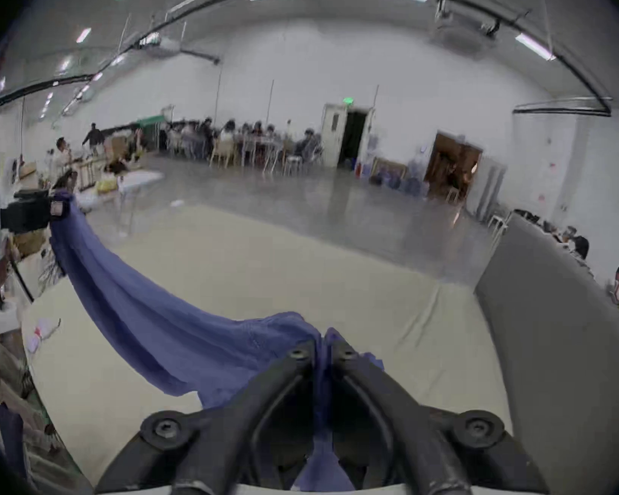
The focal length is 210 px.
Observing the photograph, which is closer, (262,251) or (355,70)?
(262,251)

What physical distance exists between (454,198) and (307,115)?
5728 millimetres

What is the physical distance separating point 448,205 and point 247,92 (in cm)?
787.1

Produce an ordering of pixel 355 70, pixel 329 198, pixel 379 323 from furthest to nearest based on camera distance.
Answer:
pixel 355 70 → pixel 329 198 → pixel 379 323

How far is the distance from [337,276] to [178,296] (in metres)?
0.698

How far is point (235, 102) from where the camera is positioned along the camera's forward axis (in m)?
6.550

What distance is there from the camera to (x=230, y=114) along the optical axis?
683.0 centimetres

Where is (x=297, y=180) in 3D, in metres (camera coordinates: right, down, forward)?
(-0.277, -1.539, 4.769)

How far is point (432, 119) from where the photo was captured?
4976 millimetres

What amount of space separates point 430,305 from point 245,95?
848.9 cm

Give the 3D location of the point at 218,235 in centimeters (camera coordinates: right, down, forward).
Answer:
(-52.5, -6.9, 116.4)

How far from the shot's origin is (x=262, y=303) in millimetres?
784

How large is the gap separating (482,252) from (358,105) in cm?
533.0

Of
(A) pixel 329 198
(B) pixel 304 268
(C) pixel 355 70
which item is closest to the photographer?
(B) pixel 304 268

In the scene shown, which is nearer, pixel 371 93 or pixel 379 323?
pixel 379 323

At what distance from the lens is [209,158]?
5.313 metres

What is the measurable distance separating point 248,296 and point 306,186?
3883mm

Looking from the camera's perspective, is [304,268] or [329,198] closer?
[304,268]

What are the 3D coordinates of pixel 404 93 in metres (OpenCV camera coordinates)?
(2.759, -4.618, 4.888)

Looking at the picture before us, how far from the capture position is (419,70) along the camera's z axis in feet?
14.327

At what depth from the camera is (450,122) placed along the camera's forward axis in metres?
4.789

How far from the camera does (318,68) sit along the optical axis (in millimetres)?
5294

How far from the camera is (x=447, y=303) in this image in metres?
0.905
